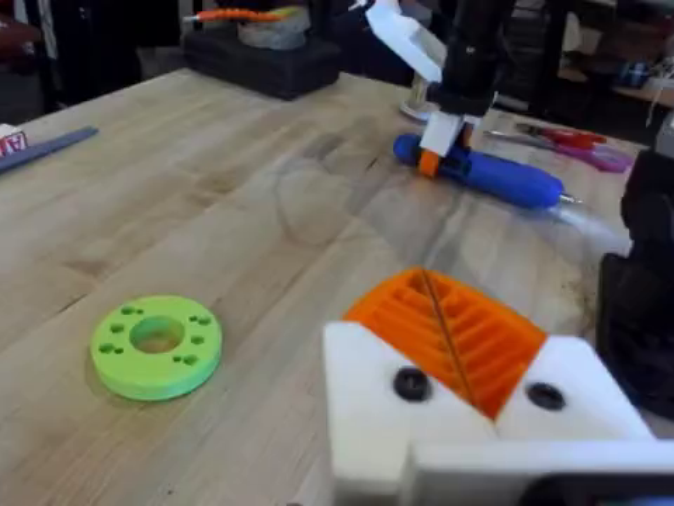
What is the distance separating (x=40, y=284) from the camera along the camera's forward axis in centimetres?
40.4

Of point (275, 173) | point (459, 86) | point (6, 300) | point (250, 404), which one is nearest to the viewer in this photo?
point (250, 404)

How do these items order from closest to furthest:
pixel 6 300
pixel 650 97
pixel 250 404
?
1. pixel 250 404
2. pixel 6 300
3. pixel 650 97

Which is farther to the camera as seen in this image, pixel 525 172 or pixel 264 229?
pixel 525 172

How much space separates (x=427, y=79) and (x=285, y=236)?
26.2 centimetres

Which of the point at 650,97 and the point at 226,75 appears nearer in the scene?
the point at 226,75

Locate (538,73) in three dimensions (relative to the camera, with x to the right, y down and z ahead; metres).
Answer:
(0.660, -0.589, 1.743)

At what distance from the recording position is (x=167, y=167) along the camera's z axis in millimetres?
592

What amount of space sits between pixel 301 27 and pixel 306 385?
690 millimetres

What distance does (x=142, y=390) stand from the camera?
0.320 meters

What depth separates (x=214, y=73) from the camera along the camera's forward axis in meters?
0.864

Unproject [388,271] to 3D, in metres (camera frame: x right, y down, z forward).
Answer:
(0.047, 0.018, 0.484)

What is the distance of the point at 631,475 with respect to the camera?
3.47 inches

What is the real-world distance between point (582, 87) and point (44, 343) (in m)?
2.032

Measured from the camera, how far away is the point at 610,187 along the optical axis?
0.706 metres

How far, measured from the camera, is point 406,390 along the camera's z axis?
0.371 ft

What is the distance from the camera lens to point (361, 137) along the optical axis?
0.741 m

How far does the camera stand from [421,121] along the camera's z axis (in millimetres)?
826

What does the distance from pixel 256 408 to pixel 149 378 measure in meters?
0.073

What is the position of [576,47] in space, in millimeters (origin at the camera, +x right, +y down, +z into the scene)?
(823, -710, 1840)

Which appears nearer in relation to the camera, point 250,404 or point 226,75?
point 250,404

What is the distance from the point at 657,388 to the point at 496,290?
0.144m

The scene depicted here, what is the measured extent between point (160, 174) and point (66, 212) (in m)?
0.119
